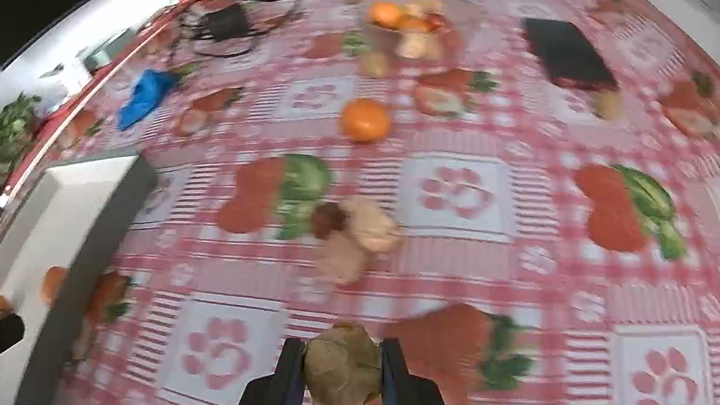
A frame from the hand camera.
The round orange @ (366, 118) is roughly 0.036 m across.
The blue cloth @ (152, 86) and the round orange @ (366, 118) sit about 0.332 m from each other.
When the blue cloth @ (152, 86) and the round orange @ (366, 118) are compared by camera distance, the farther is the blue cloth.
